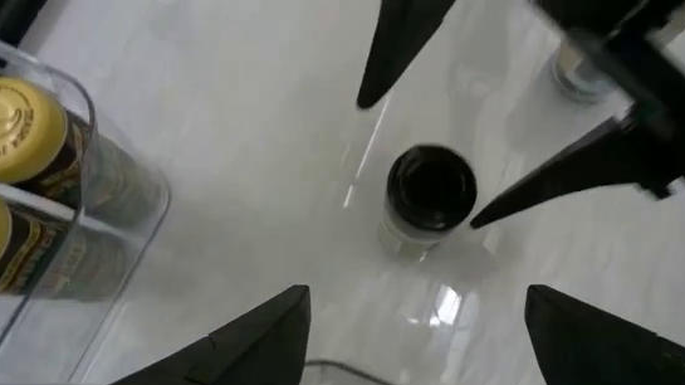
**Question:** Suppose the tan lid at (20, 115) is slid to the right in the camera's view while the gripper stays still. Relative to the gripper, is the tan lid moving away from it or toward it?
**Answer:** toward it

**Question:** Ignoring the half of the frame that the tan lid is missing from, which half remains to look at, left or right?
**Answer:** left

